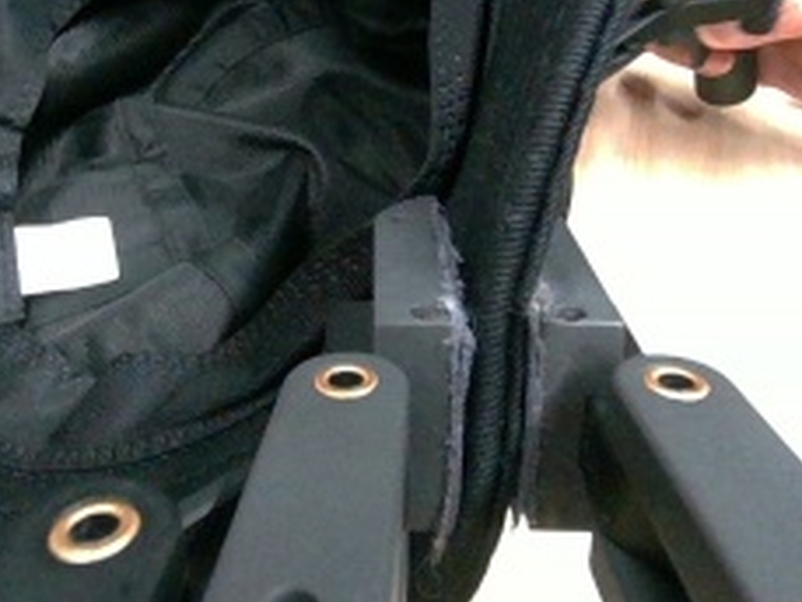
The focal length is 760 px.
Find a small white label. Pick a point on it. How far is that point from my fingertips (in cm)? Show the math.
Where the fingertips would meet: pixel (460, 264), depth: about 11.4 cm
Small white label: pixel (68, 257), depth: about 23.6 cm
Forward = object depth - fingertip depth = 23.6 - 11.4 = 12.2 cm
Right of the fingertips: about -11.2 cm
Down from the fingertips: about 0.6 cm
Straight-line distance = sqrt(forward^2 + right^2 + down^2) = sqrt(12.2^2 + (-11.2)^2 + 0.6^2) = 16.6 cm
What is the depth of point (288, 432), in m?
0.064
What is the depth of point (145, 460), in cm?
18.5
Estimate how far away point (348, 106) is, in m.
0.269
